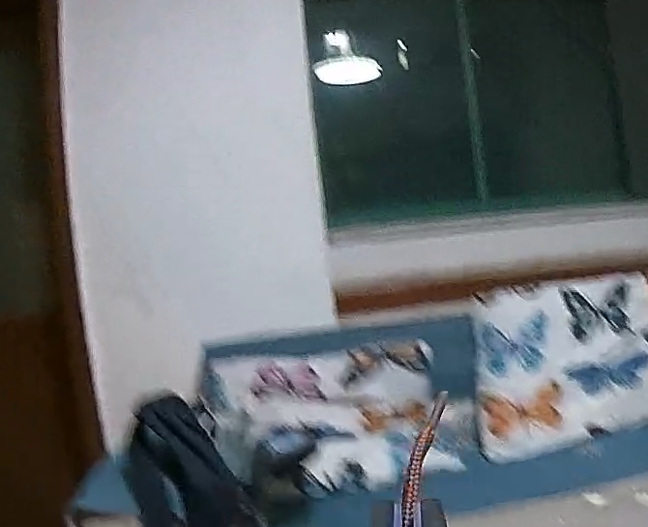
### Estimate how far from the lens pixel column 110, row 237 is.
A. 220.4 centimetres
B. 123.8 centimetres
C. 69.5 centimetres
A.

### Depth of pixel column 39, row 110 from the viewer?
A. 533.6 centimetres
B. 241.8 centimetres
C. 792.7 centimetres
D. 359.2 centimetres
B.

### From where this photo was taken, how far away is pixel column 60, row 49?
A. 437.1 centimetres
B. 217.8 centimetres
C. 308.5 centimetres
B.

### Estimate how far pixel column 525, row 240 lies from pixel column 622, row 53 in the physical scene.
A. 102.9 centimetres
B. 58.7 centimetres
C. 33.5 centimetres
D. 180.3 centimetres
A.

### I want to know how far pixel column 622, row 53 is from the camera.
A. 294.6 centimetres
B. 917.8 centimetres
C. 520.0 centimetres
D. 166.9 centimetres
A.

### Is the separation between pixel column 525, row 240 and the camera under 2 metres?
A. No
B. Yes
A.

